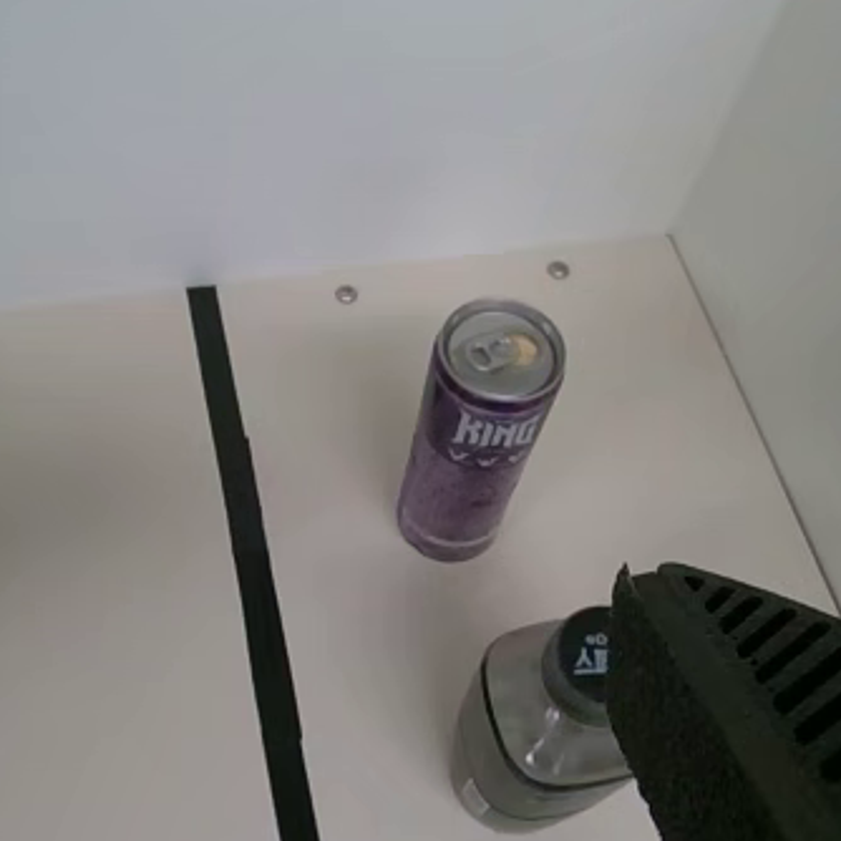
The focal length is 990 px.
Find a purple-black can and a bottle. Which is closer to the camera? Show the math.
Purple-black can: pixel (497, 371), depth ≈ 41.2 cm
Bottle: pixel (535, 744), depth ≈ 36.4 cm
Depths: 36.4 < 41.2
Closer to the camera: bottle
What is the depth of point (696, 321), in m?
0.625
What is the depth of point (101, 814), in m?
0.467
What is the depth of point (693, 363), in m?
0.609
